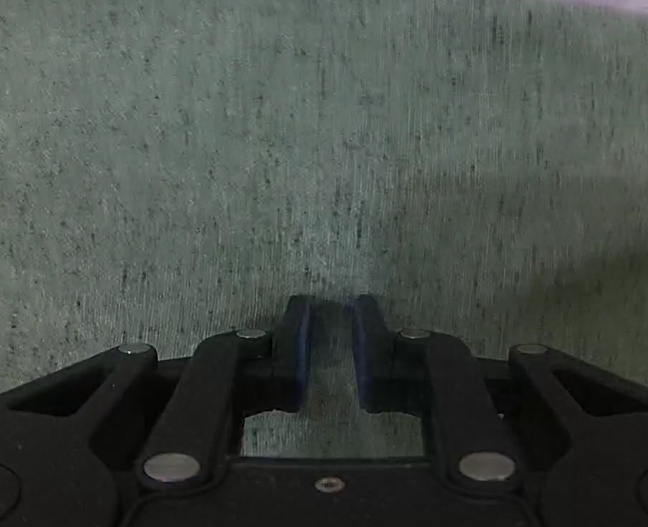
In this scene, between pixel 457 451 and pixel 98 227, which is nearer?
pixel 457 451

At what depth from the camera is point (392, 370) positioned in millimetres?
103

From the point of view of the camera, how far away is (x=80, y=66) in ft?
0.45

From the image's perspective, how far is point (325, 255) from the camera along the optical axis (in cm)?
13.9

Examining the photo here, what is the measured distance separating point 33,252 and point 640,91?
0.19 metres

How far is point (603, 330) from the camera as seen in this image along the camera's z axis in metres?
0.14

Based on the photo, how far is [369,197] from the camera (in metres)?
0.14

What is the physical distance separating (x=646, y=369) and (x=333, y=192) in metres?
0.11

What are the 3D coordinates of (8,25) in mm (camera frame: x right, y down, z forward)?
(-100, -72, 138)

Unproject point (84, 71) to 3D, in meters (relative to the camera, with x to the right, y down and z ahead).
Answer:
(-0.069, -0.054, 0.138)

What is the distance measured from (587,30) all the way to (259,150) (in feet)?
0.36

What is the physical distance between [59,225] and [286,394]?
0.08m

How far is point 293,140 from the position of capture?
14.0cm

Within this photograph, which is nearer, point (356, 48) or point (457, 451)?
point (457, 451)

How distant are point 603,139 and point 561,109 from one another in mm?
16

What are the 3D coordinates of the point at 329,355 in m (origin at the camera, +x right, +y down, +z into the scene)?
(0.001, 0.024, 0.138)

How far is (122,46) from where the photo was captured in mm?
139

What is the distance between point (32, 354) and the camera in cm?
13.3

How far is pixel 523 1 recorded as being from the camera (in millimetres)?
144

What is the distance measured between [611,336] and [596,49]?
0.09m

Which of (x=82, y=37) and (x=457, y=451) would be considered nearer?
(x=457, y=451)
